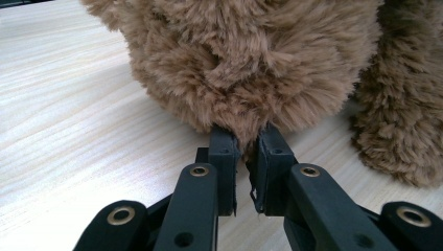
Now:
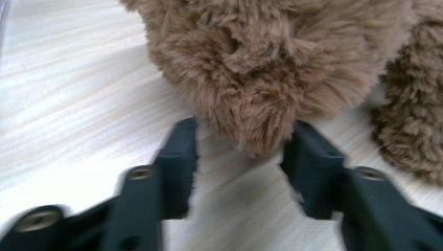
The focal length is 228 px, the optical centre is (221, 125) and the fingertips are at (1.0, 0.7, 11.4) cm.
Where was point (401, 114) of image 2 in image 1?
[376, 120]
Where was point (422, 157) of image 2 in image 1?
[398, 159]
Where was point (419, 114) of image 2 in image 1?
[391, 119]
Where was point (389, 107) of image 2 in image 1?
[364, 113]
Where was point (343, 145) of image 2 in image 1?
[324, 151]
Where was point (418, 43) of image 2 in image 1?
[385, 53]
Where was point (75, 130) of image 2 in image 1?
[60, 148]
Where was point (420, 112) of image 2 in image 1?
[392, 117]
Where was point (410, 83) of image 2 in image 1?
[381, 90]
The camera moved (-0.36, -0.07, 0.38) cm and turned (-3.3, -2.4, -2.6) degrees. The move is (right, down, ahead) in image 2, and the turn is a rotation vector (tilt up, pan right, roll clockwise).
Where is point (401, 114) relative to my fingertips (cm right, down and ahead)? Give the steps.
In image 1: (376, 120)
Lens distortion: small
Corrected for the turn = (376, 120) rotated by (3.3, 2.4, 2.6) degrees = (391, 114)
Parallax in x = 391 - 401 = -10 px
Pixels from centre = 391 - 221 = 170 px
Depth = (focal length × move right - pixels from centre × move ahead) / parallax = (228 × (-0.36) - 170 × 0.38) / (-10) = (-82.08 - 64.6) / (-10) = -146.68 / (-10) = 14.7 cm
Right of the camera ≈ 11.8 cm
Down from the camera ≈ -0.7 cm
Offset = (right, down, depth) - fingertips = (11.8, -0.7, 14.7) - (1.0, 0.7, 11.4) = (10.8, -1.4, 3.3) cm
If I closed now, would that point be between the fingertips? no
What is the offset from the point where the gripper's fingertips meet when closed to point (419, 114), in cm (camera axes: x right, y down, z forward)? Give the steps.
In image 1: (391, 119)
Lens distortion: small
Corrected for the turn = (391, 119) rotated by (3.3, 2.4, 2.6) degrees = (407, 114)
Parallax in x = 407 - 419 = -12 px
Pixels from centre = 407 - 221 = 186 px
Depth = (focal length × move right - pixels from centre × move ahead) / parallax = (228 × (-0.36) - 186 × 0.38) / (-12) = (-82.08 - 70.68) / (-12) = -152.76 / (-12) = 12.7 cm
Right of the camera ≈ 11.2 cm
Down from the camera ≈ -0.6 cm
Offset = (right, down, depth) - fingertips = (11.2, -0.6, 12.7) - (1.0, 0.7, 11.4) = (10.2, -1.3, 1.3) cm
If I closed now, would that point be between the fingertips? no
